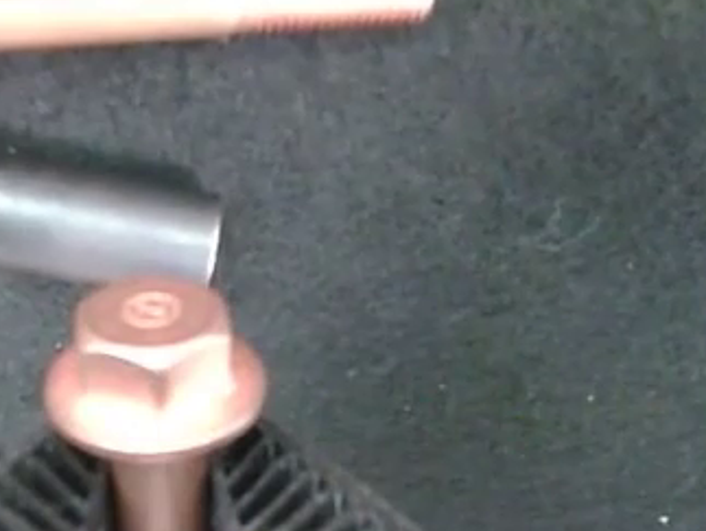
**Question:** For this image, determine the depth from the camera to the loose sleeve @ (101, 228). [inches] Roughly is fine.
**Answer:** 6

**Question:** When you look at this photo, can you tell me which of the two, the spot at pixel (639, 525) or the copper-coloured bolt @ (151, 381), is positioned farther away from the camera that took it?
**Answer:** spot at pixel (639, 525)

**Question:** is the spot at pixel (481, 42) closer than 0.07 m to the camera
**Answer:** nope

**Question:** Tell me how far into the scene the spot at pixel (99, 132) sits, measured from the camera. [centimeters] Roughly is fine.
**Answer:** 16

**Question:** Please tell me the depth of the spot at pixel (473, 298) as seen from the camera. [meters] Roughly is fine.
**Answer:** 0.18

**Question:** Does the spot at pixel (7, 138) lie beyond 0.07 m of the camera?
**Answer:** yep

